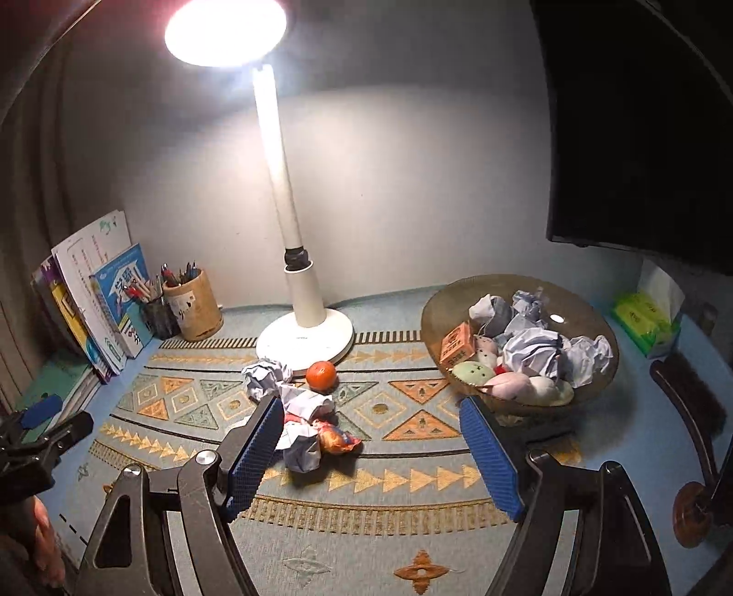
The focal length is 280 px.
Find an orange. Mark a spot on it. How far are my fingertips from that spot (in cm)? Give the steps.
Where the fingertips would meet: at (372, 403), depth ~ 12.9 cm
Orange: at (321, 373), depth ~ 35.0 cm
Forward = object depth - fingertip depth = 35.0 - 12.9 = 22.1 cm
Right of the fingertips ~ -6.2 cm
Down from the fingertips ~ 2.4 cm
Distance = sqrt(forward**2 + right**2 + down**2) = sqrt(22.1**2 + (-6.2)**2 + 2.4**2) = 23.1 cm
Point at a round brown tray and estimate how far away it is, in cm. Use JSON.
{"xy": [446, 309], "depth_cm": 40.3}
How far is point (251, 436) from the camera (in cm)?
8.3
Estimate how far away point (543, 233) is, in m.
0.41
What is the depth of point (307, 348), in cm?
41.2
